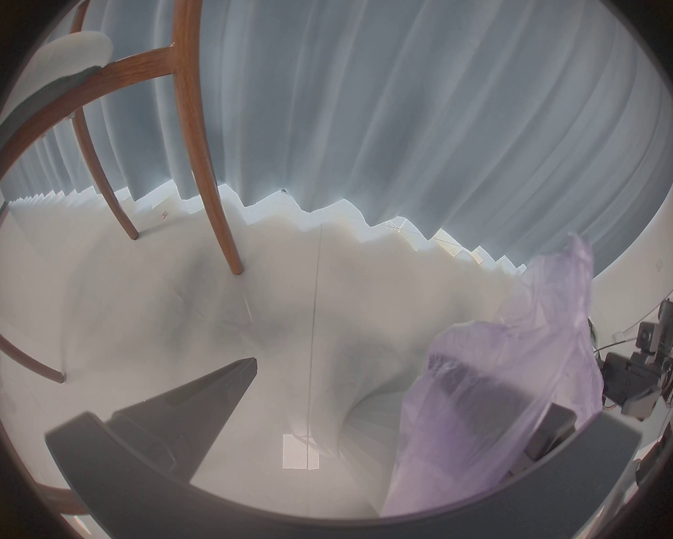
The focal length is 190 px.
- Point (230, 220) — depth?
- Roughly 0.455 m.
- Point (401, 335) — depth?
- Roughly 0.407 m.
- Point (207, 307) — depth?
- Roughly 0.326 m.
